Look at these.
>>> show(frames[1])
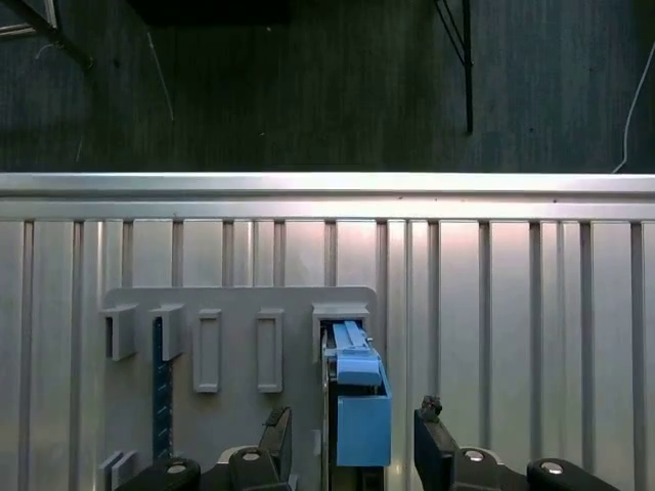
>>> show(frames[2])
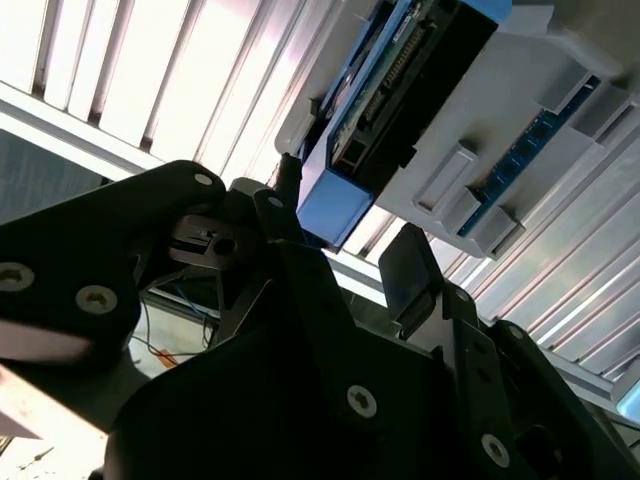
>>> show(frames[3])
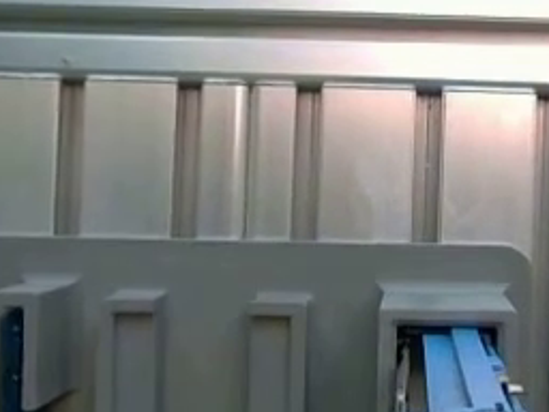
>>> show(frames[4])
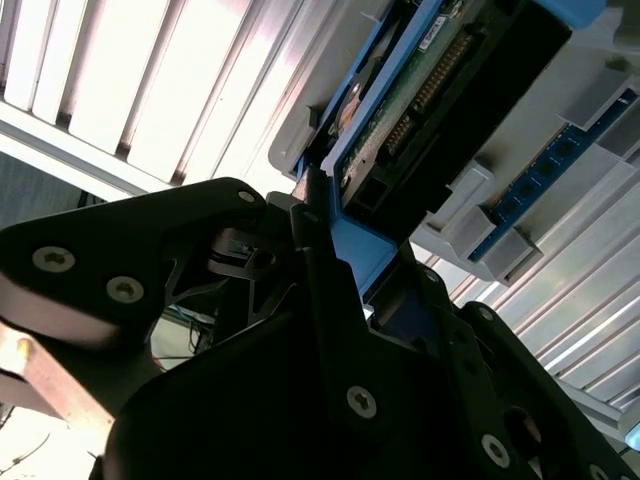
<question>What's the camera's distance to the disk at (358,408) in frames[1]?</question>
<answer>around 15.3 centimeters</answer>
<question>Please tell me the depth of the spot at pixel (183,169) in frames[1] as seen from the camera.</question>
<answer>around 113.3 centimeters</answer>
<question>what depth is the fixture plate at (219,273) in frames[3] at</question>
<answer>around 27.8 centimeters</answer>
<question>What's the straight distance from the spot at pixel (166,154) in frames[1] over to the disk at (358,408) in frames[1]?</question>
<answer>around 113.5 centimeters</answer>
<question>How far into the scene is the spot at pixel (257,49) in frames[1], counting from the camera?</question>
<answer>around 114.9 centimeters</answer>
